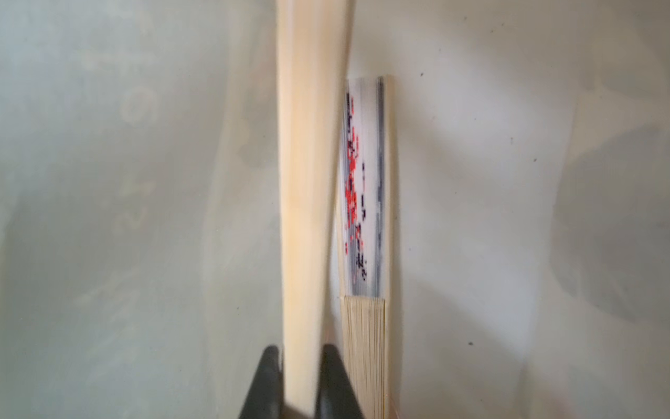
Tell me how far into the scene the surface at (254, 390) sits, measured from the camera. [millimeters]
Roughly 81 mm.
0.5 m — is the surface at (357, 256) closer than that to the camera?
yes
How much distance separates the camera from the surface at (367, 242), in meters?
0.199 m, roughly.
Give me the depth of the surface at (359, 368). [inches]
Maybe 8.2 in.
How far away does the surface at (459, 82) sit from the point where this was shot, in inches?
It's 6.6 in away.
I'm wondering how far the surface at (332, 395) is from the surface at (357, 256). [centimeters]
About 12.1 cm.
